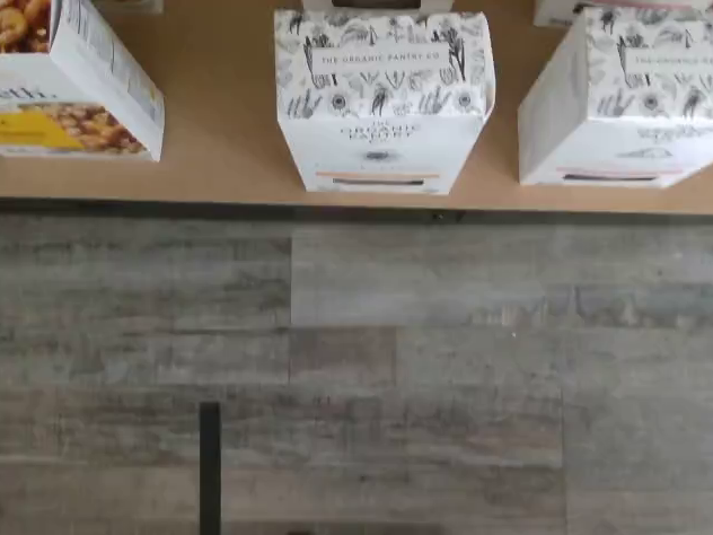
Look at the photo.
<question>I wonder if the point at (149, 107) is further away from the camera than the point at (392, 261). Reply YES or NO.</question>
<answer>NO.</answer>
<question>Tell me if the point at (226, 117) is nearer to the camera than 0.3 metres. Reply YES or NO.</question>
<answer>NO.</answer>
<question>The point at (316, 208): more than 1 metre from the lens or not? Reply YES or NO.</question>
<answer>NO.</answer>
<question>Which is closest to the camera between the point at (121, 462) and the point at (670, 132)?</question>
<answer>The point at (670, 132).</answer>
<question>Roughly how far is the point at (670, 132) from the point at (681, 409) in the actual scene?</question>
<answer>About 0.307 metres.</answer>
